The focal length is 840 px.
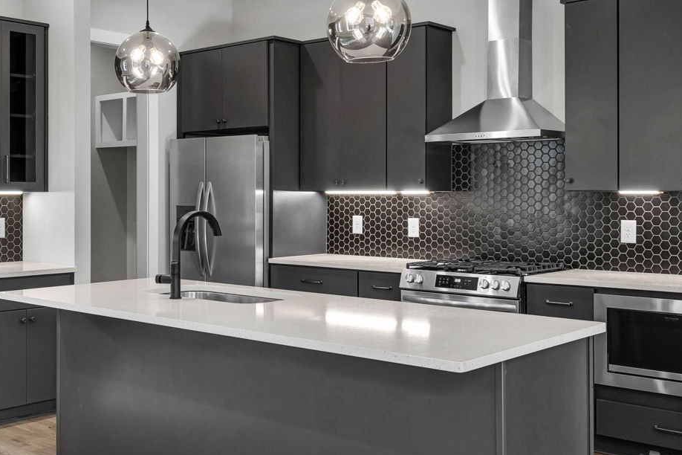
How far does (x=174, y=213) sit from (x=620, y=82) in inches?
125

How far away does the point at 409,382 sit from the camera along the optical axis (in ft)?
8.78

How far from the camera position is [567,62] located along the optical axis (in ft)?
15.8

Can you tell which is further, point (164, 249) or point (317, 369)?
point (164, 249)

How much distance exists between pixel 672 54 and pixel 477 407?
272 cm

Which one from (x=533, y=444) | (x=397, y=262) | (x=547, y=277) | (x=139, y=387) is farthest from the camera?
(x=397, y=262)

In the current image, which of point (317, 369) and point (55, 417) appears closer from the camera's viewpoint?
point (317, 369)

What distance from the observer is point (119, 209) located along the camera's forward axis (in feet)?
23.4

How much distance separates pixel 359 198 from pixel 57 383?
2.77m

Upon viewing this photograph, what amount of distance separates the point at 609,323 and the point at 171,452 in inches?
91.2

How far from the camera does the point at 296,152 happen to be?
6009mm

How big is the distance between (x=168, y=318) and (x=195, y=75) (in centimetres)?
365

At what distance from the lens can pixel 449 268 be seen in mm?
4988

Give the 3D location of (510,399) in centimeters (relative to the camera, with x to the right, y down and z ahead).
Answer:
(49, 50, 255)

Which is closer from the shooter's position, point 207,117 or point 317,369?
point 317,369

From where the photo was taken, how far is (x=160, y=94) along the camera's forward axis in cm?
625

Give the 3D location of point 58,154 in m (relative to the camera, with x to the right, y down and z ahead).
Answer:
(-1.80, -0.47, 5.19)

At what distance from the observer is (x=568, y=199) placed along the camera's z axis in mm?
5193

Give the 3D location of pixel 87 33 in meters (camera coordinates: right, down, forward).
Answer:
(-1.62, -1.24, 5.19)

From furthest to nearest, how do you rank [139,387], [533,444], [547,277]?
[547,277], [139,387], [533,444]

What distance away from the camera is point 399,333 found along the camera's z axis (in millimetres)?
2659

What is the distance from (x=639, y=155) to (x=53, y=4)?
11.8ft

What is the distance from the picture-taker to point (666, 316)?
13.9 feet
